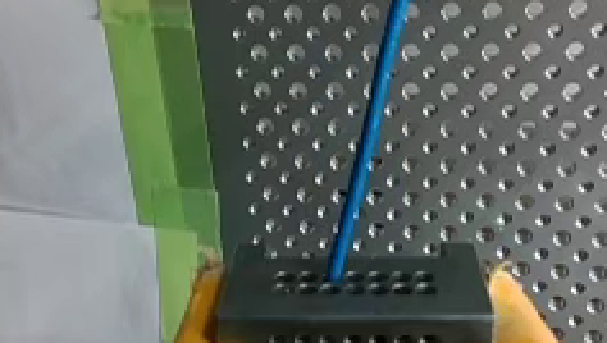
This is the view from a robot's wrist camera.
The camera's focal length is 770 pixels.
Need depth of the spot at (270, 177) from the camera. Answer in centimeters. approx. 43.2 cm
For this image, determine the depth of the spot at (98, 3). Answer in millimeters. approx. 419 mm
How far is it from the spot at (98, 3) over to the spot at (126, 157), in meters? approx. 0.086 m
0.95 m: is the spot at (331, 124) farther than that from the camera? nope
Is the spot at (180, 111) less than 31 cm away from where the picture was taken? nope
